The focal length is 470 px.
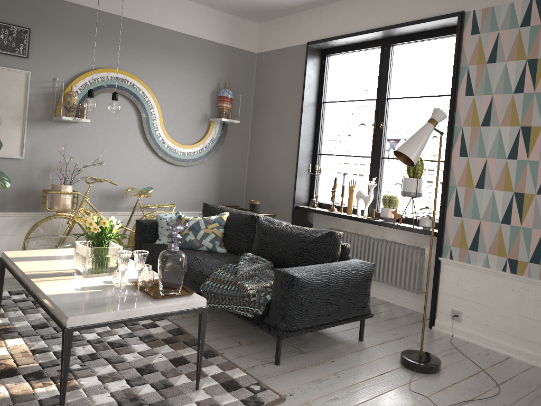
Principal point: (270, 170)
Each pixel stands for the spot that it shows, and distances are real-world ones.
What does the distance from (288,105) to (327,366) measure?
3181mm

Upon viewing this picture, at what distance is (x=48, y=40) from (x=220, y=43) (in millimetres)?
1931

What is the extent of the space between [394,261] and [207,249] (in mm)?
1767

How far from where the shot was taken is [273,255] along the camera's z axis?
3.72 meters

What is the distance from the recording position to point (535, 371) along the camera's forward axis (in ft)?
10.4

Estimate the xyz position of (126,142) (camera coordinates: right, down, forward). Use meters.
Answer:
(-1.52, -0.30, 4.94)

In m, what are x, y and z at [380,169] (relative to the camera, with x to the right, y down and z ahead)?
(1.10, -0.01, 4.65)

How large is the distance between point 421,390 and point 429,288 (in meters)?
1.61

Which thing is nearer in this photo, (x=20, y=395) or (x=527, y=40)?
(x=20, y=395)

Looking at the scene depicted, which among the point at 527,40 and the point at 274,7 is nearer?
the point at 527,40

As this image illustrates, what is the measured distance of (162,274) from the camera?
2.45 m

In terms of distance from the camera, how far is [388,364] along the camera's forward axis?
121 inches

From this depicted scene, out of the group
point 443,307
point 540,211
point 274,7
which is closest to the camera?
point 540,211

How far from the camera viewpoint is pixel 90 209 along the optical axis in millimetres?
4558

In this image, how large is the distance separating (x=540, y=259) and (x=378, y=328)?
1.31 metres

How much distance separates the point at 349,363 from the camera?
3031mm

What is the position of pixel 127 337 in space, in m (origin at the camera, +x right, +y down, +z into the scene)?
(-0.96, 1.10, 3.11)

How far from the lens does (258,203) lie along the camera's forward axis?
5.26 meters

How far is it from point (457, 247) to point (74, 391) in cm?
292

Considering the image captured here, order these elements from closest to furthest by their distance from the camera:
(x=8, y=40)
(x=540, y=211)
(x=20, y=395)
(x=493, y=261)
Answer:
(x=20, y=395) → (x=540, y=211) → (x=493, y=261) → (x=8, y=40)

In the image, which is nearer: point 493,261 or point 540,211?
point 540,211

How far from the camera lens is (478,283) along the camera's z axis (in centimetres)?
362

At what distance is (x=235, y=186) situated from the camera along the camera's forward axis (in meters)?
5.89
